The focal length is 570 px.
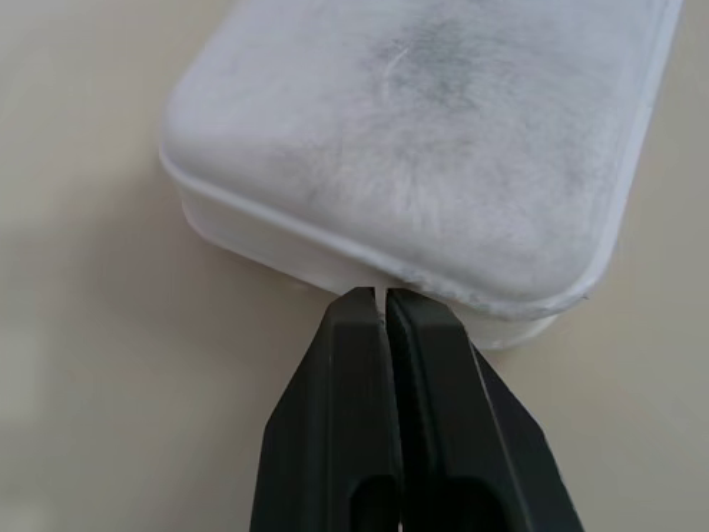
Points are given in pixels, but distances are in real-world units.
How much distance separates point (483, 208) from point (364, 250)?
0.78 inches

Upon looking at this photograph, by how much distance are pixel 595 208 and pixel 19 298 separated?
0.391 feet

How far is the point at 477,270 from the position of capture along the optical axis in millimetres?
87

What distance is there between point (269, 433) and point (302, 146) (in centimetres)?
4.9

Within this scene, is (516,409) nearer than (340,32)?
Yes

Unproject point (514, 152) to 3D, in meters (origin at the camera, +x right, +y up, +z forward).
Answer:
(0.026, 0.019, 0.094)

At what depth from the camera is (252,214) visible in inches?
3.81

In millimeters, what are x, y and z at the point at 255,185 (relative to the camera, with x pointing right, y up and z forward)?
(-16, 13, 94)

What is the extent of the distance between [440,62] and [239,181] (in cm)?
4.2

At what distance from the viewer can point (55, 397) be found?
11.4 cm

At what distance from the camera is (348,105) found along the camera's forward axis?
0.098 m

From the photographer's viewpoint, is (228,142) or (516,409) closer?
(516,409)

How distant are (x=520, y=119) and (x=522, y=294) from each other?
0.031m

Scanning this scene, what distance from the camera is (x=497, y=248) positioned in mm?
87

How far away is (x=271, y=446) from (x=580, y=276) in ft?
0.176

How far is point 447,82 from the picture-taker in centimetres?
10.0

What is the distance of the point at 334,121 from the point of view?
0.316 feet

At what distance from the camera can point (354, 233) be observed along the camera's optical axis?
91 millimetres

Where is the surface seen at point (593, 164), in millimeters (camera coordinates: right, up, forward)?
(40, 17, 94)

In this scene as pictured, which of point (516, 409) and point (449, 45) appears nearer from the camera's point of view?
point (516, 409)

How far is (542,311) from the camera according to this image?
0.289ft
